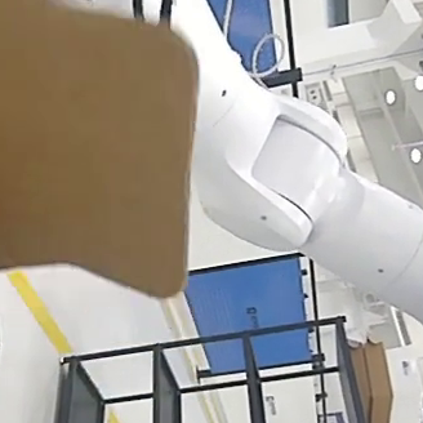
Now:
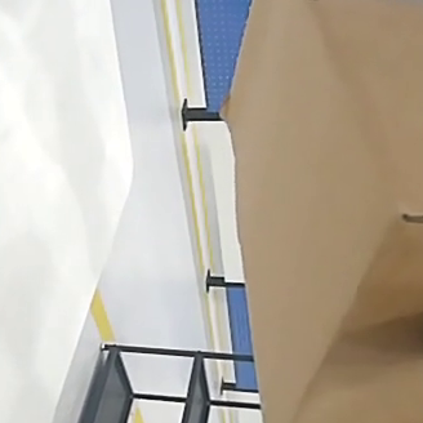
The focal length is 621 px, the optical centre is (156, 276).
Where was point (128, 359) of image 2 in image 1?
[90, 367]
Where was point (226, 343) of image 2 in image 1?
[190, 329]
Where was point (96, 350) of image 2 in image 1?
[55, 364]
